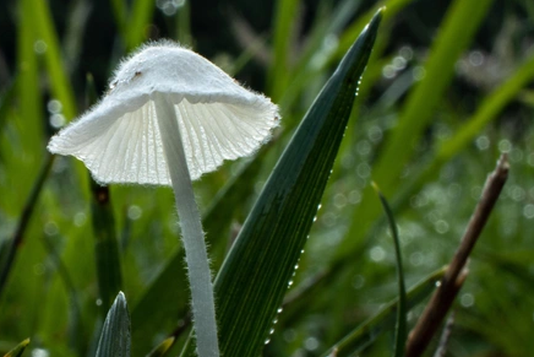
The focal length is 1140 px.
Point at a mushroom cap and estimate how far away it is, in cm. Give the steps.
Position in the image: (197, 115)
Edges: (50, 142), (271, 101)
Apparent size = √((271 - 50)² + (142 - 101)²) = 225 px
True size ≈ 1.9 cm
Distance from the camera = focal length · true size / apparent size = 1140 · 1.9 / 225 = 9.6 cm
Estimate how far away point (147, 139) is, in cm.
10.6
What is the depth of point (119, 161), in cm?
10.4
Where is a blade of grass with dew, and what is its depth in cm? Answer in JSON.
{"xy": [396, 347], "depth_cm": 10.5}
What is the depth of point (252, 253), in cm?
10.2
